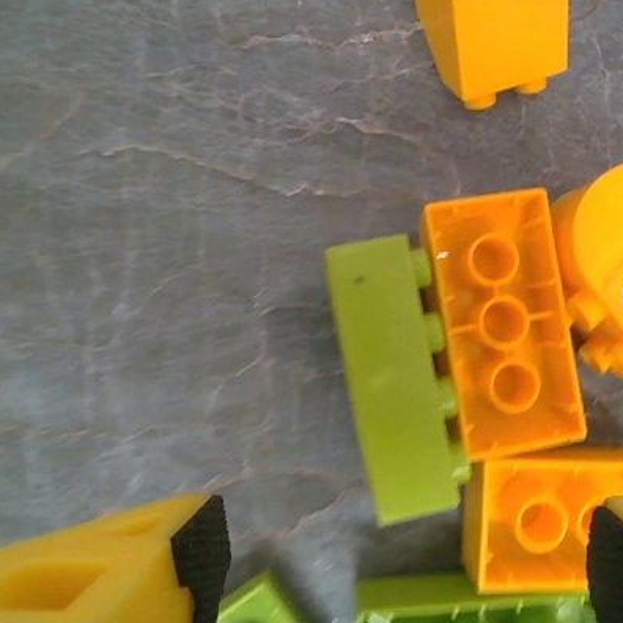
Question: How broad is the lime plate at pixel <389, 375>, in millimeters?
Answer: It measures about 20 millimeters.

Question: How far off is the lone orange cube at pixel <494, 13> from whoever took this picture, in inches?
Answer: It's 6.1 inches away.

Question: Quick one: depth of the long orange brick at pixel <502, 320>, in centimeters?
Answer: About 15.7 centimeters.

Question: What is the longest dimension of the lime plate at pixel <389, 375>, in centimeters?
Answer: I'd guess 6.4 centimeters.

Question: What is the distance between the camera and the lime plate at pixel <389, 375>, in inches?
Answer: That's 5.5 inches.

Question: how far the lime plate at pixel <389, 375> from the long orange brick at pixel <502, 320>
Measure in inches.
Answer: Roughly 1.4 inches in a straight line.

